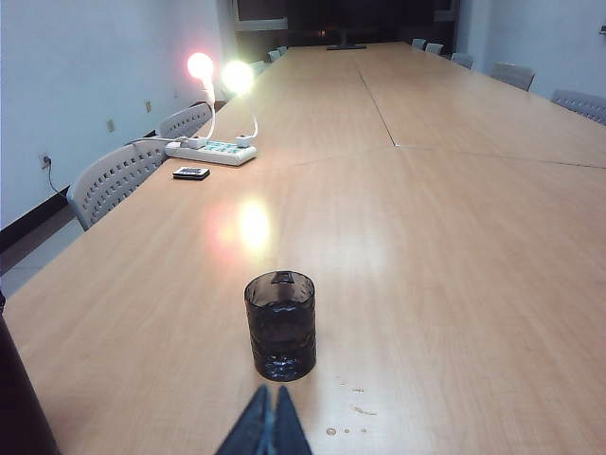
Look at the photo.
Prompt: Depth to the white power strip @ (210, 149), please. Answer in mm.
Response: That's 1264 mm.

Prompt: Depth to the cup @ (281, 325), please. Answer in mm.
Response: That's 445 mm.

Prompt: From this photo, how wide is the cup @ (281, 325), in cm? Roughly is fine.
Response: My estimate is 7 cm.

